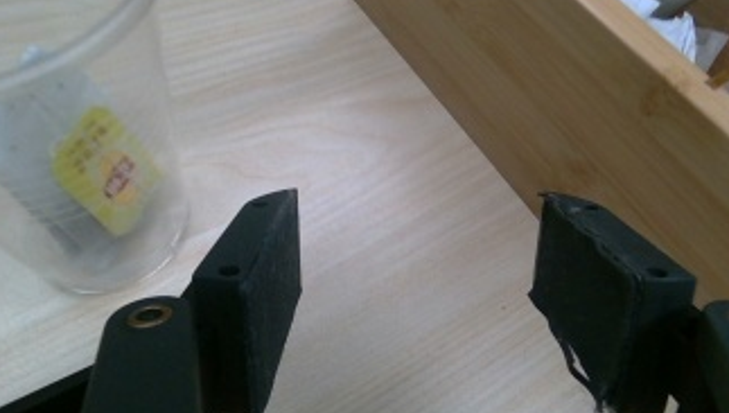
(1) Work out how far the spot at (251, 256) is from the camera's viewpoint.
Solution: Approx. 7.7 centimeters
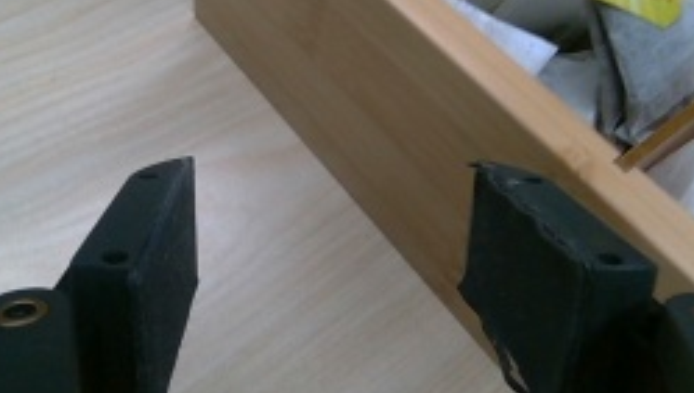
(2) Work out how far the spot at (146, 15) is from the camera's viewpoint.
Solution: Approx. 23.0 centimeters
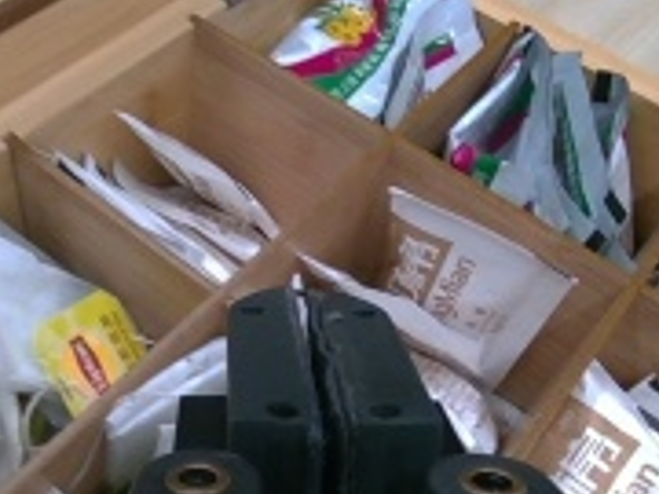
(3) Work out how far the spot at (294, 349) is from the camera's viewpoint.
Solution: Approx. 9.8 centimeters
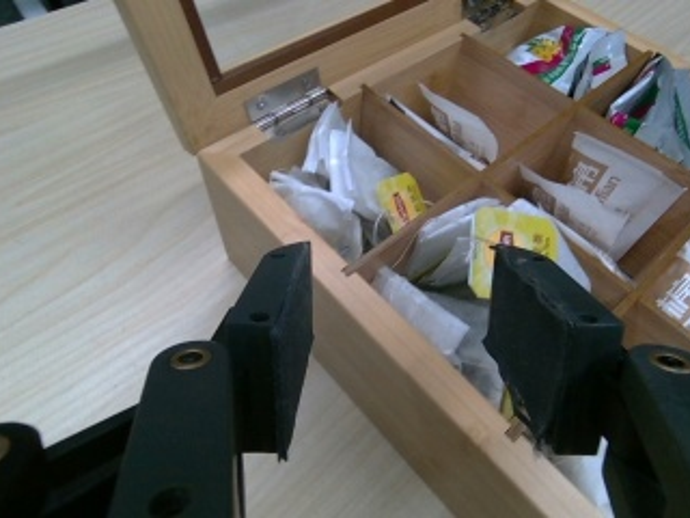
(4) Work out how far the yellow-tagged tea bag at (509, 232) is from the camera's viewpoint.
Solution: Approx. 14.6 centimeters
